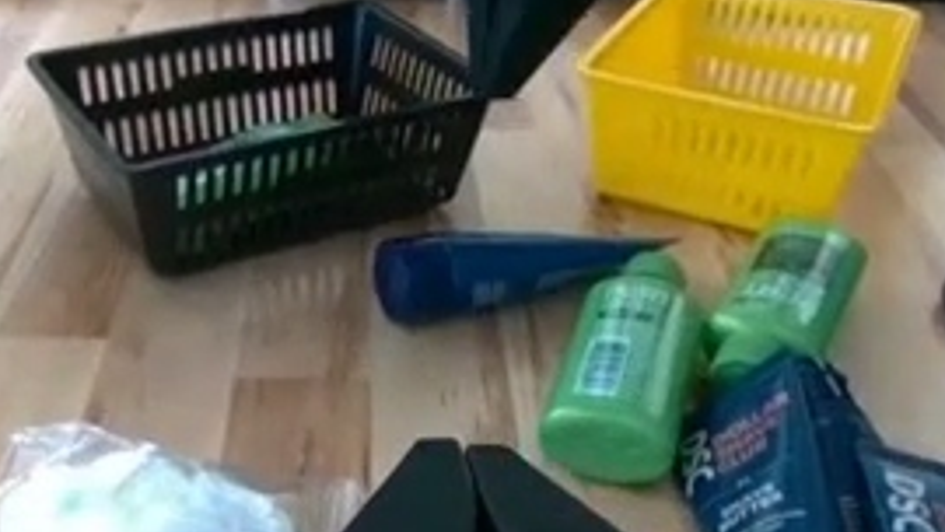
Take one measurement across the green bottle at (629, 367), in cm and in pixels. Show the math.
Physical span ≈ 3.6 cm
Endpoints: (567, 353), (690, 381)
Span in pixels = √((690 - 567)² + (381 - 353)²) = 126 px
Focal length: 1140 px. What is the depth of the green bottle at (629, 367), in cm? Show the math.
Distance = focal length · physical span / span in pixels = 1140 · 3.6 / 126 = 32.6 cm
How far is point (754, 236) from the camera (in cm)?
44.8
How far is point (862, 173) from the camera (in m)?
0.496
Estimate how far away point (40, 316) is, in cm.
38.7
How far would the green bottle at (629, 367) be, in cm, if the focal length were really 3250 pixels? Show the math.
Distance = focal length · physical span / span in pixels = 3250 · 3.6 / 126 = 92.9 cm
